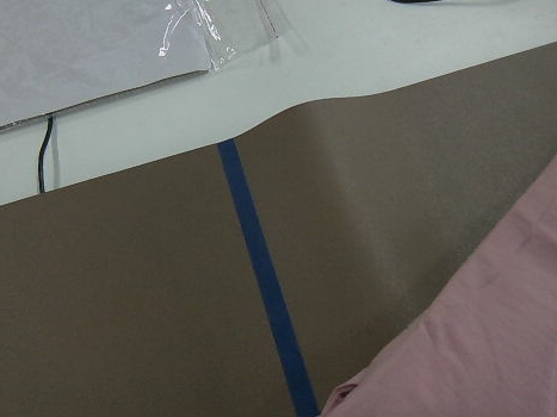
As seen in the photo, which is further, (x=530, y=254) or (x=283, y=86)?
(x=283, y=86)

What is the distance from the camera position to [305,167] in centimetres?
30.5

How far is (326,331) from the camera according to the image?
25.7 cm

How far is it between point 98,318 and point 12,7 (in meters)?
0.42

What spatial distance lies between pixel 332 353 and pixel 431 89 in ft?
0.54

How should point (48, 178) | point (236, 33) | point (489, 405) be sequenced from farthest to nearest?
point (236, 33) → point (48, 178) → point (489, 405)

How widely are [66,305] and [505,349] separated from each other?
0.21 meters

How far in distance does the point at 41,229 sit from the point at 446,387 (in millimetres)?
223

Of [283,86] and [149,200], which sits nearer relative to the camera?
[149,200]

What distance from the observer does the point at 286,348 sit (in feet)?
0.84

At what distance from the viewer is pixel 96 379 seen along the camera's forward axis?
0.26m

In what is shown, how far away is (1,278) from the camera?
29.1 centimetres

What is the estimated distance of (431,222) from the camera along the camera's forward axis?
11.01 inches

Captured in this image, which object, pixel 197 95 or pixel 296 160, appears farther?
pixel 197 95

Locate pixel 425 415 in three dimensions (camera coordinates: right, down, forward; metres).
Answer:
(0.062, 0.088, 0.233)

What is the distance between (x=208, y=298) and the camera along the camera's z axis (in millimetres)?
272

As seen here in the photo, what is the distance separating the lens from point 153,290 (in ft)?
0.91

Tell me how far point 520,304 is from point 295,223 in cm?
11.4

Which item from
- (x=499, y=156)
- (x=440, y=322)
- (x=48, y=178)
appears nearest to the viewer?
(x=440, y=322)

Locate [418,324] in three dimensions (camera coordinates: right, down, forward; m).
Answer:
(0.064, 0.053, 0.253)

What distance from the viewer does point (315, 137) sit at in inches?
12.34

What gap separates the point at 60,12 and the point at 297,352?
1.476 ft

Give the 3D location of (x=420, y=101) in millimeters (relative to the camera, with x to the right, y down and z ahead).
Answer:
(81, -61, 319)
